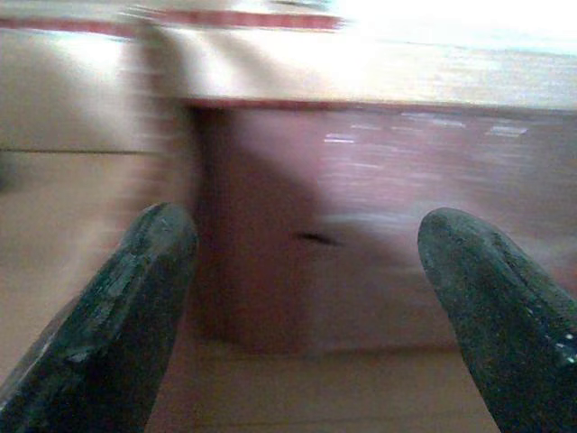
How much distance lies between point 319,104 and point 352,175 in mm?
110

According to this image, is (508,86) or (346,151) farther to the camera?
(346,151)

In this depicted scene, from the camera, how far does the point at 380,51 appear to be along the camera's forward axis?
1.069ft

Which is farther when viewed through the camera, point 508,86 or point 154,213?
point 508,86

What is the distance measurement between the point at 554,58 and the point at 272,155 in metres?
0.29

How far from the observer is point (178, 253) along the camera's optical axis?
0.282 ft

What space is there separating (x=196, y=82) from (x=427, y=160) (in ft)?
0.87

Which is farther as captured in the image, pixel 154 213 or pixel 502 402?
pixel 154 213

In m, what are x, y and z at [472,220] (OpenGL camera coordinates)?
(0.046, -0.001, -0.092)

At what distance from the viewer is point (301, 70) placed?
34.5 centimetres

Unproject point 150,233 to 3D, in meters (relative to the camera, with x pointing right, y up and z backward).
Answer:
(-0.031, -0.004, -0.081)

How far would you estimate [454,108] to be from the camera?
0.36 meters

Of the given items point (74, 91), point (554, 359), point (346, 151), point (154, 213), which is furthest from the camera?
point (346, 151)

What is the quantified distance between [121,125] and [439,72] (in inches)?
11.68

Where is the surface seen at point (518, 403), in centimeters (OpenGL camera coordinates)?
(4.1, -3.4, -6.5)

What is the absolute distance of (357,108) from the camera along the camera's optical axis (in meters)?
0.37

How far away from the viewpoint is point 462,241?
0.280ft

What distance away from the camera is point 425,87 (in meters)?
0.35

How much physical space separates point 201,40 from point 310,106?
0.12m

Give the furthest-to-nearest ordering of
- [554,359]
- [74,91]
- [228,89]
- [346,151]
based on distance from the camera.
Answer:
[346,151]
[228,89]
[74,91]
[554,359]

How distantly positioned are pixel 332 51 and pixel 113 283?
1.043 ft

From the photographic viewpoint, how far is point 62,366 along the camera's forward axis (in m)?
0.05

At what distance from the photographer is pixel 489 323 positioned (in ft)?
0.24
